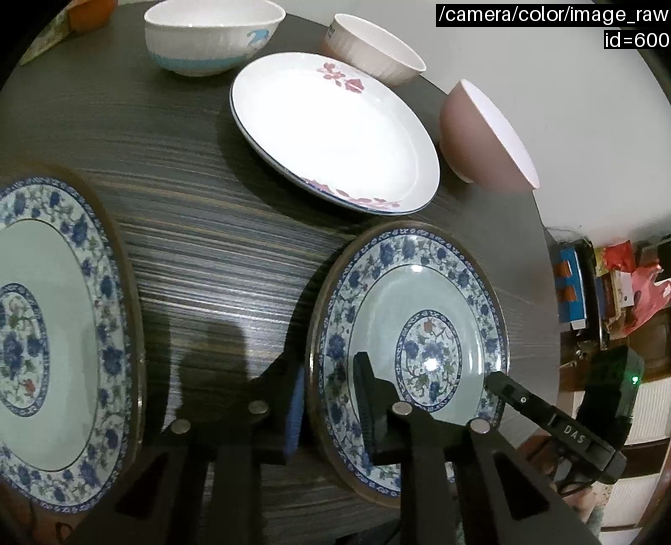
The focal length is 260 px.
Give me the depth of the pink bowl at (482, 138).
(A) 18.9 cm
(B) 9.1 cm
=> A
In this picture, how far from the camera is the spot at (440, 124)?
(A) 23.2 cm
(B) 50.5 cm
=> A
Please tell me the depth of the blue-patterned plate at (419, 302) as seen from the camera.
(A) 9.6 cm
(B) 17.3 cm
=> B
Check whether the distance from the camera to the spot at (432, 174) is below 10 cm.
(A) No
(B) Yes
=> A
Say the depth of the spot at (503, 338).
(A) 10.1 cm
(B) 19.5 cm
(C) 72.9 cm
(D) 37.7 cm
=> B
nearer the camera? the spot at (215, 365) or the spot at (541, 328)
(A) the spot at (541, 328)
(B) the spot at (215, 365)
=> B
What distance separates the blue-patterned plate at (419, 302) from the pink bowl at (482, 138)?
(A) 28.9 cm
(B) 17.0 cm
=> B
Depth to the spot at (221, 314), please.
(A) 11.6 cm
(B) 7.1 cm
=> A
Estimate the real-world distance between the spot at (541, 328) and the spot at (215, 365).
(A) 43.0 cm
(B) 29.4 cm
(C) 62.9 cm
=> A
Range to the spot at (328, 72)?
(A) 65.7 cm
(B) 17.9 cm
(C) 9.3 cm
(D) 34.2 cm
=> B
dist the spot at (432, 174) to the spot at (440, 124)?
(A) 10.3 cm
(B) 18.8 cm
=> A
